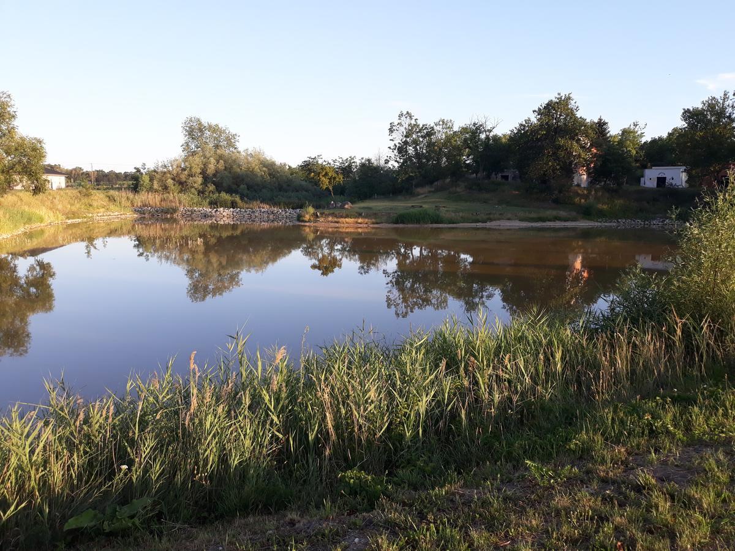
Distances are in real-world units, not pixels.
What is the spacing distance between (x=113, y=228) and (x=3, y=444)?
114ft

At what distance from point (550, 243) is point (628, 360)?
22792 millimetres

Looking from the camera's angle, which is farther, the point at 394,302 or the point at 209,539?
the point at 394,302

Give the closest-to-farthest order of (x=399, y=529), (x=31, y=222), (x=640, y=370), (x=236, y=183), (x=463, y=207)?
(x=399, y=529), (x=640, y=370), (x=31, y=222), (x=463, y=207), (x=236, y=183)

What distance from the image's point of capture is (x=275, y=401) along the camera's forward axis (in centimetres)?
564

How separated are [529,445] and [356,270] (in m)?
14.9

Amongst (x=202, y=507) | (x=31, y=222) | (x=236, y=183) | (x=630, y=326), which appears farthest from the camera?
(x=236, y=183)

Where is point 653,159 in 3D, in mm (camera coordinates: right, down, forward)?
(31111, -12638, 58906)

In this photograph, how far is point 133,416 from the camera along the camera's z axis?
5.14m

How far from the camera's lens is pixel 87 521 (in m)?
3.80

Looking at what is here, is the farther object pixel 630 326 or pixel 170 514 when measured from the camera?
pixel 630 326

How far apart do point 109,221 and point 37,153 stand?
480 inches

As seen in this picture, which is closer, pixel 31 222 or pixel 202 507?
pixel 202 507

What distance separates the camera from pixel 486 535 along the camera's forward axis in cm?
350

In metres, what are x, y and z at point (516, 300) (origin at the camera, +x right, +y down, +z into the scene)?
(3.80, 0.65, 13.80)

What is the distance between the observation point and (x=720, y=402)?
18.4ft

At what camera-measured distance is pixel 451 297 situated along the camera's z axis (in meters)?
14.3

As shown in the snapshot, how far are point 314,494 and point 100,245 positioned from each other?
2525 cm

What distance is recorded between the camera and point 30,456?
4.29 metres

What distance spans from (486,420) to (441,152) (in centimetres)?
5114

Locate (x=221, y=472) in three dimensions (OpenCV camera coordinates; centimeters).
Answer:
(-124, 168, 459)

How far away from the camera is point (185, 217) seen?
156 feet

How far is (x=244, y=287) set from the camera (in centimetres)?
1577
